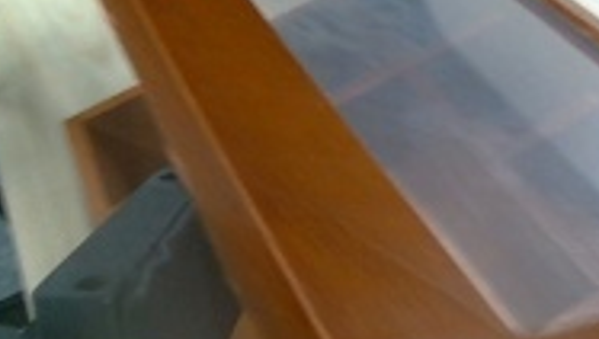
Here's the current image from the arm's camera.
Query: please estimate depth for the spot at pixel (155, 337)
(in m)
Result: 0.077 m.
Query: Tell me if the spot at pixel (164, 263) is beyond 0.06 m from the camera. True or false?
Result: True.
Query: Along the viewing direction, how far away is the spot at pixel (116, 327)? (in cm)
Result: 7.1 cm.
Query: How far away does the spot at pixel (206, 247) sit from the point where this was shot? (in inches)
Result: 3.5 in.
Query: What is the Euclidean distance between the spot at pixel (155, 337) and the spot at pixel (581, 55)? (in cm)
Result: 20.7 cm.
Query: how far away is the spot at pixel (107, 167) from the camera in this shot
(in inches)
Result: 12.0 in.
